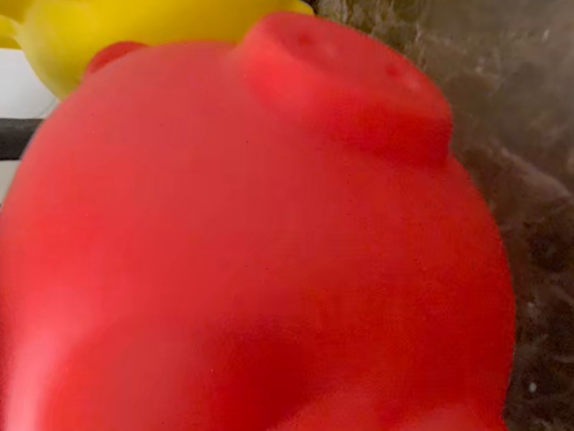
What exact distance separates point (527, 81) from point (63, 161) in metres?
0.10

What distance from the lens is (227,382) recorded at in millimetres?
72

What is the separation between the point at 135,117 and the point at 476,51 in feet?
0.30

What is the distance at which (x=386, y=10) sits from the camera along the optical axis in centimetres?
18.0

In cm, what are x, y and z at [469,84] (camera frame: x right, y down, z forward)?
(4.5, -3.0, 14.5)

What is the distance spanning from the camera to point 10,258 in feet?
0.28

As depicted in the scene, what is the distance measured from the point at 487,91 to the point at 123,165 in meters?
0.09

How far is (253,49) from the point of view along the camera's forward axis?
0.293 ft

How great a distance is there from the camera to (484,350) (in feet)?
0.29

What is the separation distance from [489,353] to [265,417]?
3.7 centimetres

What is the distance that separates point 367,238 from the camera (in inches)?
3.17

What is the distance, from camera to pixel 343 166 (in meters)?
0.08

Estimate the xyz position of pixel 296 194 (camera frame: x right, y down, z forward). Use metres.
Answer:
(0.001, -0.003, 0.080)

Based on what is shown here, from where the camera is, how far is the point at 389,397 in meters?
0.08

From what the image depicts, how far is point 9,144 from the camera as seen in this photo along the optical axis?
0.576 ft

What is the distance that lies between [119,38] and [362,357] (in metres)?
0.14

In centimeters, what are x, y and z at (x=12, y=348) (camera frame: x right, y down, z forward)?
(-3.7, 1.7, 8.1)

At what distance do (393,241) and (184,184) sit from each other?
3.0 centimetres
